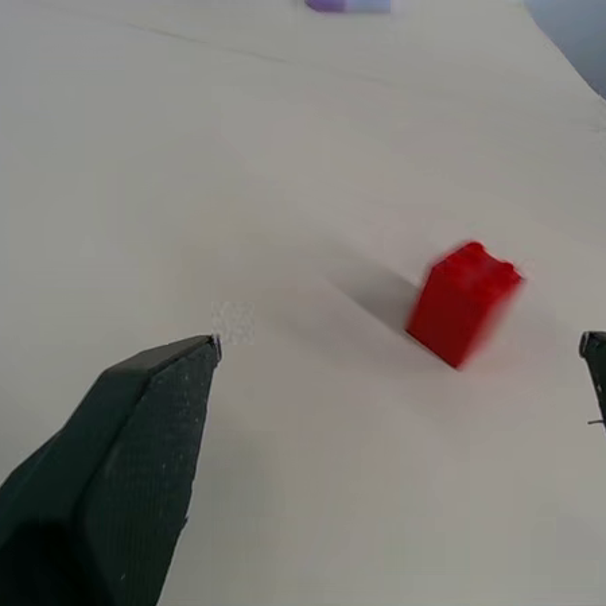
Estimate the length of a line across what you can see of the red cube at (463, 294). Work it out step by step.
Physical span ~ 4.7 cm
Endpoints: (427, 349), (490, 255)
Span in the image = sqrt((490 - 427)**2 + (349 - 255)**2) = 113 px
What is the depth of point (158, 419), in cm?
7.4
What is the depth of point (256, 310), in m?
0.222
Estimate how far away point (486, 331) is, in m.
0.217
